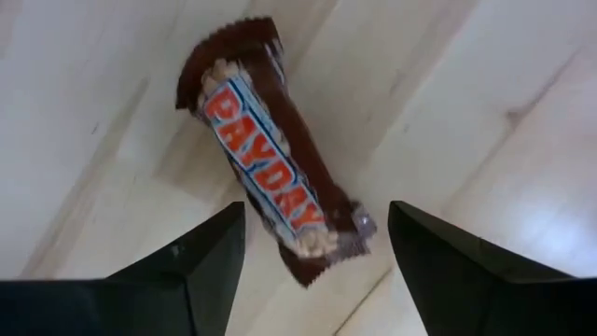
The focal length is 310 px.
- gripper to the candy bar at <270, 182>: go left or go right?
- The candy bar at <270, 182> lies to the gripper's left.
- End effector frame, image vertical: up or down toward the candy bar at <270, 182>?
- To be aimed dead at the candy bar at <270, 182>, I should move in my camera view up.
